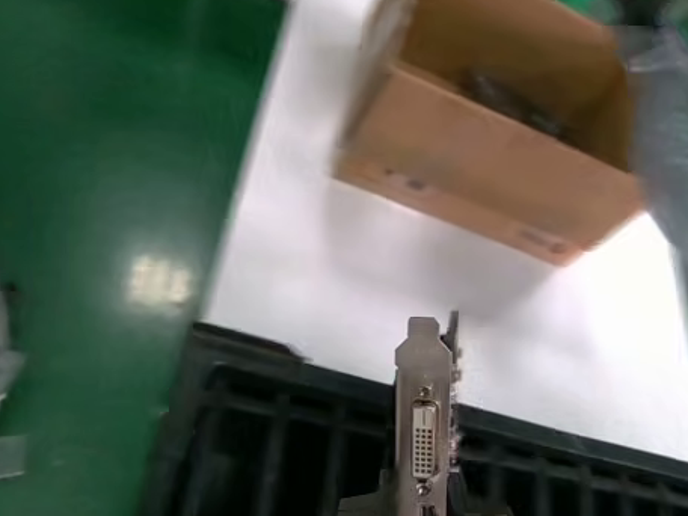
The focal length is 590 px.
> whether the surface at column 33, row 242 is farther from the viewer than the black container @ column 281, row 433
Yes.
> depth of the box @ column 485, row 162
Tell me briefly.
Roughly 0.58 metres from the viewpoint.
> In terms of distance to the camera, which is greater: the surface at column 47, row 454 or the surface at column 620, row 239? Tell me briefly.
The surface at column 47, row 454 is further away.
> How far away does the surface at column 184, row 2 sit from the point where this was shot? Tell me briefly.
It's about 1.71 metres away.
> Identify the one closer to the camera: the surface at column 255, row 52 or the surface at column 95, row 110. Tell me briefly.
Looks like the surface at column 95, row 110.
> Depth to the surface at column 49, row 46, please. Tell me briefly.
1.46 metres, roughly.
